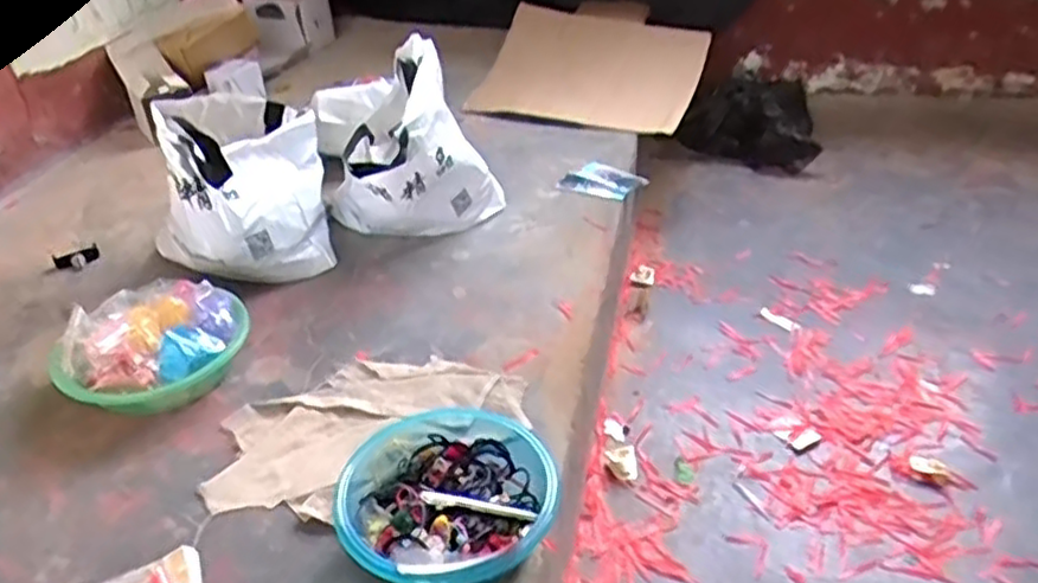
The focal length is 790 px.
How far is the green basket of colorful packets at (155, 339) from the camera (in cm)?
105.0
